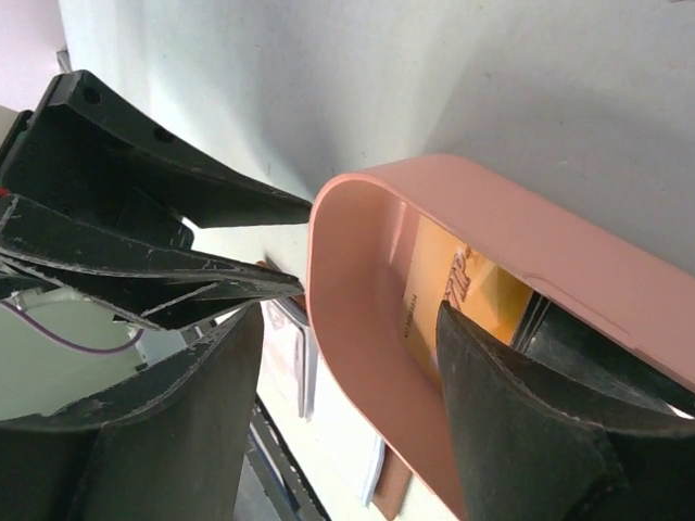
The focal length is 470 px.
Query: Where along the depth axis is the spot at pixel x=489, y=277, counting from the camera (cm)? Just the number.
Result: 14.5
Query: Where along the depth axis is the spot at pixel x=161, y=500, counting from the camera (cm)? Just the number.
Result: 7.1
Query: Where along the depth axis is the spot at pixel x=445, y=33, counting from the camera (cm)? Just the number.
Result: 14.9
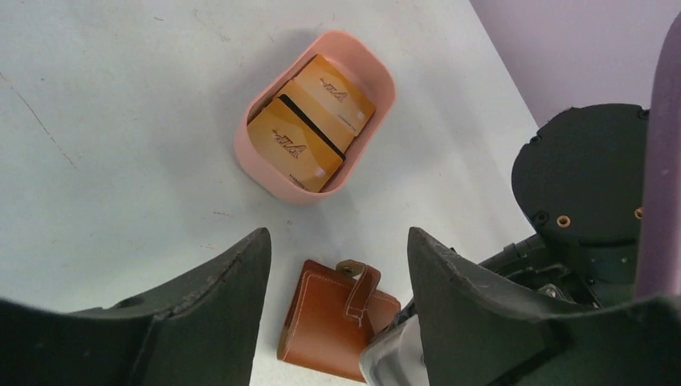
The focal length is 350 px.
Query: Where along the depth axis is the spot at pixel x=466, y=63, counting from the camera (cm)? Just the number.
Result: 55.0
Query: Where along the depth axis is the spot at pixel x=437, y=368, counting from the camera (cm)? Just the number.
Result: 10.5
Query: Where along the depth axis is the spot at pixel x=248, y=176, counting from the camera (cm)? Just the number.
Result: 29.8
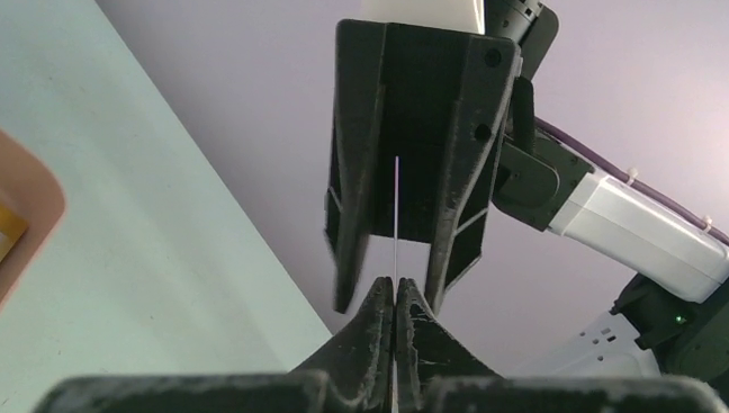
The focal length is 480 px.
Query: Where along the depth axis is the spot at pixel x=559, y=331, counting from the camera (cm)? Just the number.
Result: 75.0
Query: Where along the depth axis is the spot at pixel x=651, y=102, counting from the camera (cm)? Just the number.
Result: 66.2
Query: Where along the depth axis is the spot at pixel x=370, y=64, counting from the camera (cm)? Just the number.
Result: 20.2
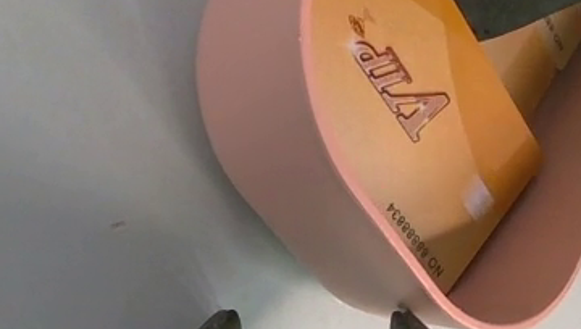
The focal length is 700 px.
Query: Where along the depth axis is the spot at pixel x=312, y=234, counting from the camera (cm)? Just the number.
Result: 13.0
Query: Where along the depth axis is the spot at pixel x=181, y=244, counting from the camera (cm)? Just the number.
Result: 14.6
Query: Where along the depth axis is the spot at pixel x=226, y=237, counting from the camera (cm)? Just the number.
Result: 15.2
